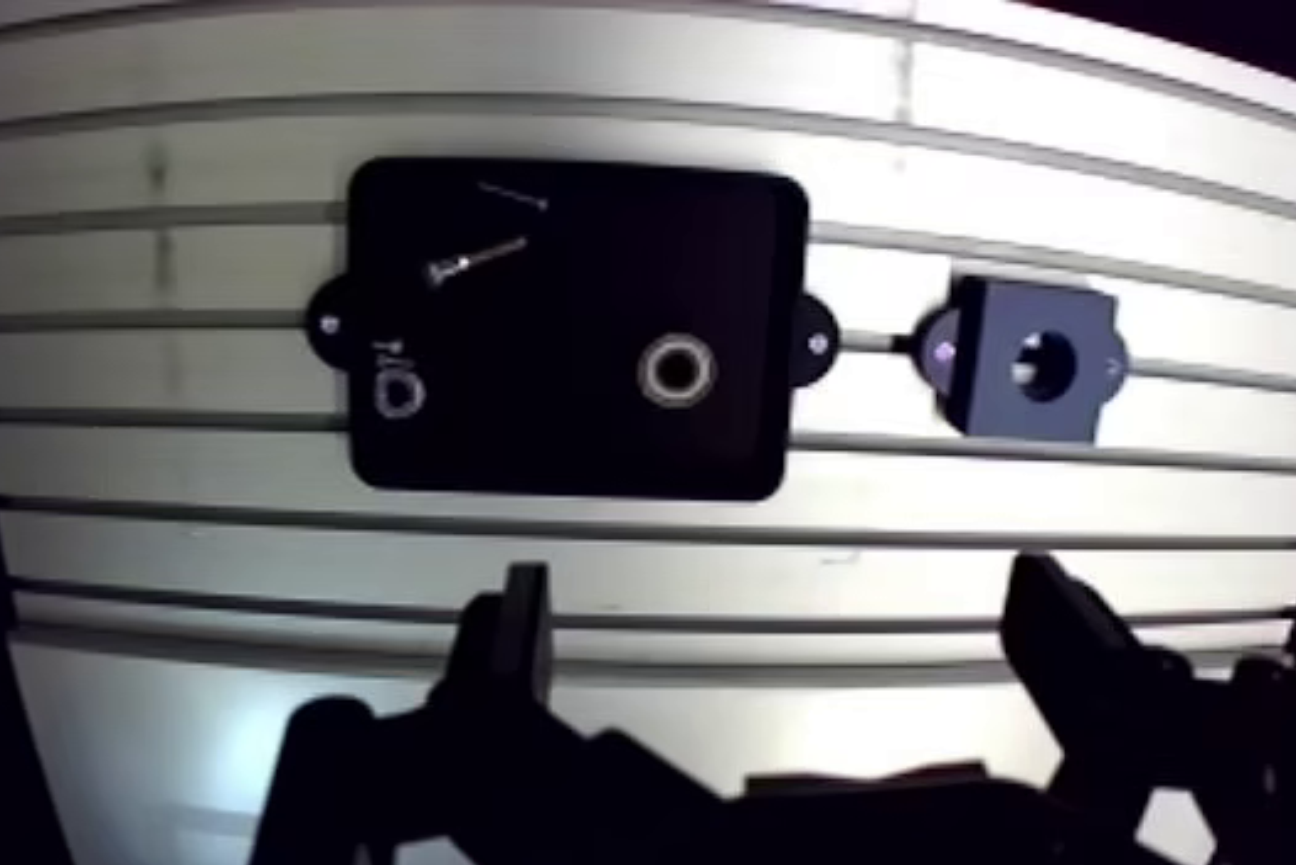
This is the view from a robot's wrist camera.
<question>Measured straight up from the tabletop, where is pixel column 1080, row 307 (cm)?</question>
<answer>2.4cm</answer>
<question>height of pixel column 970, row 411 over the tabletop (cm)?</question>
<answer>2.4cm</answer>
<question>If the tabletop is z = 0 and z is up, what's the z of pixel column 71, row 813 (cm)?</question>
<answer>1.6cm</answer>
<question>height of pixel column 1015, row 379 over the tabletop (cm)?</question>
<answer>2.4cm</answer>
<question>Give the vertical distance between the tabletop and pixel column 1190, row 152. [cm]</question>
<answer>0.0cm</answer>
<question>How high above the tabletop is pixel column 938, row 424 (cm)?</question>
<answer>0.0cm</answer>
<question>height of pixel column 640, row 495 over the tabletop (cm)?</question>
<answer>1.6cm</answer>
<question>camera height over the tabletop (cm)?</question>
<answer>42.5cm</answer>
